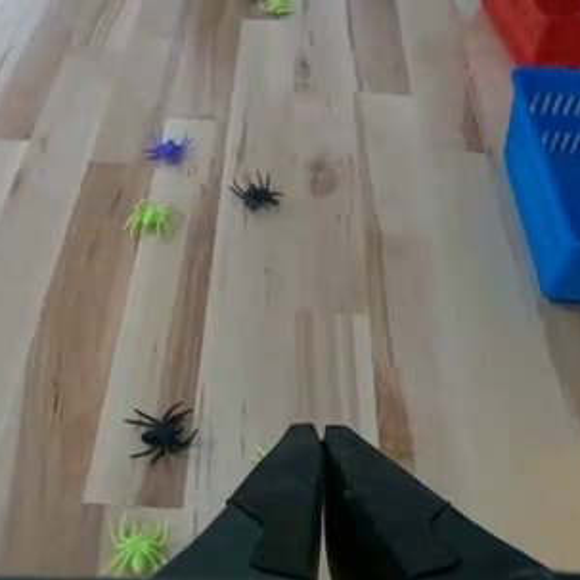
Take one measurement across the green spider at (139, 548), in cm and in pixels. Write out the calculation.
Actual span ≈ 2.1 cm
Edges: (114, 544), (163, 552)
Apparent span = √((163 - 114)² + (552 - 544)²) = 50 px
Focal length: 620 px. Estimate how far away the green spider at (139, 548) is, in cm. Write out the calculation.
Distance = focal length · actual span / apparent span = 620 · 2.1 / 50 = 26.0 cm
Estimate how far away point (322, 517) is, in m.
0.089
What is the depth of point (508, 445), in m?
0.295
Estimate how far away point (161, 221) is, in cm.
37.6
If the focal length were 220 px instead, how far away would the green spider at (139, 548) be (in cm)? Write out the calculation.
Distance = focal length · actual span / apparent span = 220 · 2.1 / 50 = 9.2 cm
